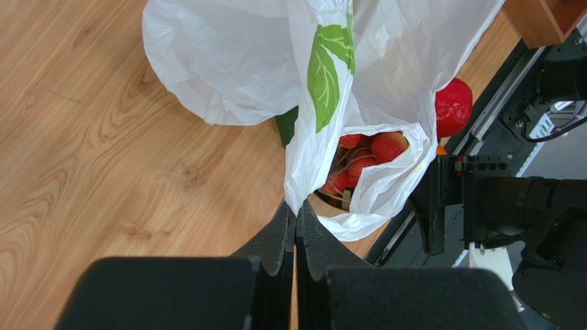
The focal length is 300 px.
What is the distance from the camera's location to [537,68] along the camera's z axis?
0.475 metres

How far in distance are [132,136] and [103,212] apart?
0.092 meters

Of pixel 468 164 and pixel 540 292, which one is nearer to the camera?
pixel 540 292

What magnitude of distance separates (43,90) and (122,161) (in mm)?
99

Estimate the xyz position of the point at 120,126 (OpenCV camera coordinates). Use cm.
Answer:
(-19.3, -4.5, 32.3)

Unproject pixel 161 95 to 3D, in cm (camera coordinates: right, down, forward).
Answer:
(-15.2, -8.1, 33.0)

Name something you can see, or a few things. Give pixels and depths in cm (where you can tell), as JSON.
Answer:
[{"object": "apple", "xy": [453, 106], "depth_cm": 33.7}, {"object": "bag", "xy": [235, 62]}]

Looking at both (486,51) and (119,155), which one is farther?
(486,51)

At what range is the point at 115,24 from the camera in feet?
1.003

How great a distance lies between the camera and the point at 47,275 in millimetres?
328

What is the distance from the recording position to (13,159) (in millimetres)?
300

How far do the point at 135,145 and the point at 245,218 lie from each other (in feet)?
0.508

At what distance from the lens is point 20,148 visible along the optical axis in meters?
0.300

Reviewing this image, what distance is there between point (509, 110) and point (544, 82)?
6.4cm

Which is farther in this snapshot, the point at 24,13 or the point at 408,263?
the point at 408,263

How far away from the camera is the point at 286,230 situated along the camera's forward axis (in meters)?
0.102

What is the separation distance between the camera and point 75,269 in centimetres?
33.5

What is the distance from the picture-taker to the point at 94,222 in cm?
33.2
